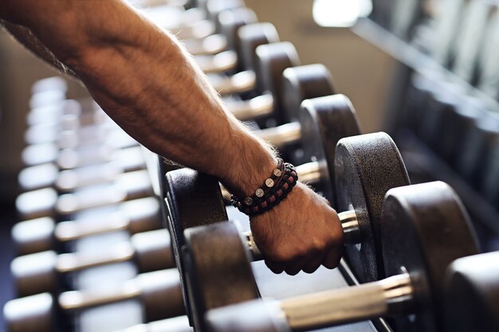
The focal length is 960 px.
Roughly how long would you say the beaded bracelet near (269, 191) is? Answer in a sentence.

Along its longest axis, the beaded bracelet near (269, 191) measures 0.083 meters.

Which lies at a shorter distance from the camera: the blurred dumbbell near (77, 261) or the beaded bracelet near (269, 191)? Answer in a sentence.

The nearer to the camera, of the blurred dumbbell near (77, 261) and the beaded bracelet near (269, 191), is the beaded bracelet.

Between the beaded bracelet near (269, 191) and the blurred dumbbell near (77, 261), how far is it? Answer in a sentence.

Between the blurred dumbbell near (77, 261) and the beaded bracelet near (269, 191), the distance is 0.687 meters.

